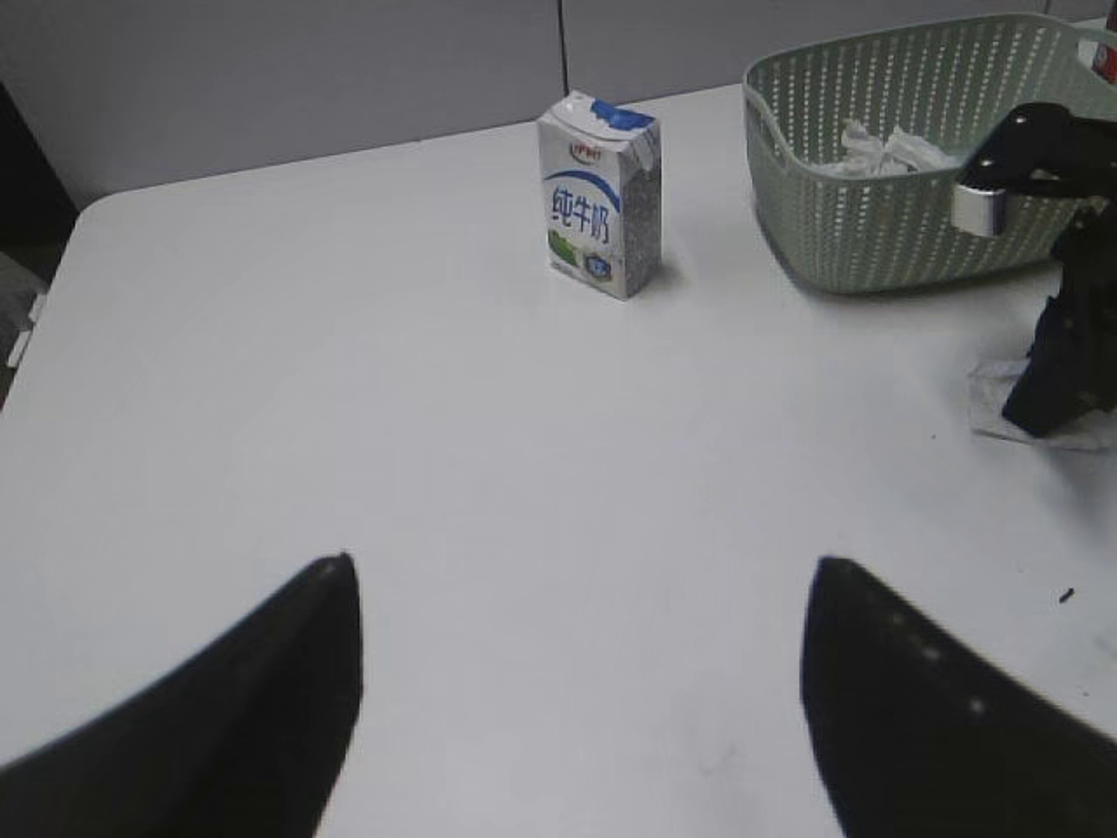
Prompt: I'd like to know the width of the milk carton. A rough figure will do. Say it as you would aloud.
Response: three inches

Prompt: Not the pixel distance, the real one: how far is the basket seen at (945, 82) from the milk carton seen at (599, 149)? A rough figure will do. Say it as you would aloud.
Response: eleven inches

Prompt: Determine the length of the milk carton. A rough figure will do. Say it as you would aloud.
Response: four inches

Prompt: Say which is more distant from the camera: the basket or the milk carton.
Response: the basket

